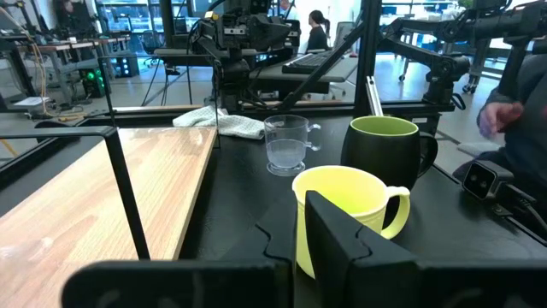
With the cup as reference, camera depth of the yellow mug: closer.
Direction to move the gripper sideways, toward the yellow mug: right.
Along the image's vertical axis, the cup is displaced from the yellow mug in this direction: up.
